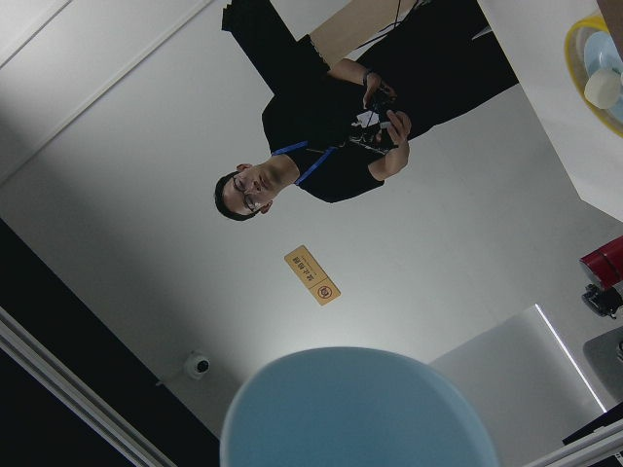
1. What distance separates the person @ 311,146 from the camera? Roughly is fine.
About 1.2 m.
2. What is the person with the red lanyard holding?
The lanyard is blue, not red, and the person is holding a dark device in both hands.
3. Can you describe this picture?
A tilted view of a room shows a person in dark clothes and glasses against a pale wall with a small yellowish sign, with a large light blue rounded object in the foreground.
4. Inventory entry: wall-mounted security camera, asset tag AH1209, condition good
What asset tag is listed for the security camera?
AH1209
